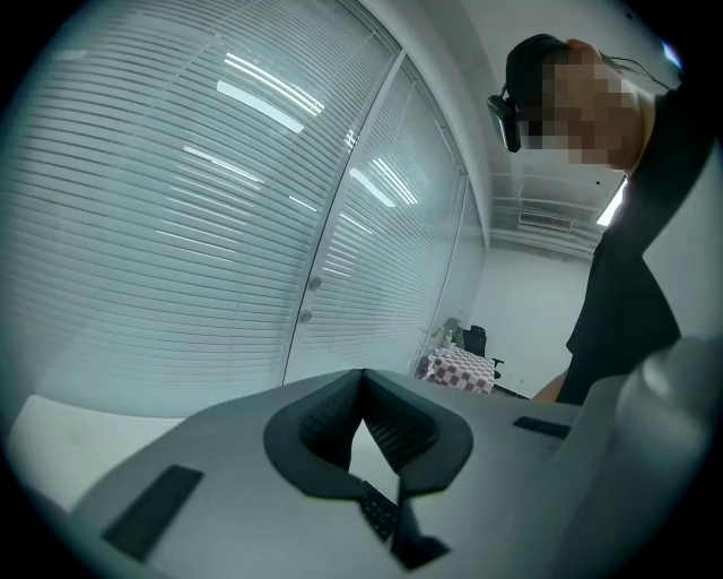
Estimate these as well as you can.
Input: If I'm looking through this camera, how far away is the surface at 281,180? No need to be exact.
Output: ~36 cm.
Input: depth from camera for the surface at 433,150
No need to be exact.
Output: ~84 cm.
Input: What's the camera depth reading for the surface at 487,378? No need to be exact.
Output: ~131 cm.
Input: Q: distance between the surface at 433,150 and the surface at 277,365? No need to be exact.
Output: ~135 cm.
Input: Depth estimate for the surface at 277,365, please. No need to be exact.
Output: ~47 cm.
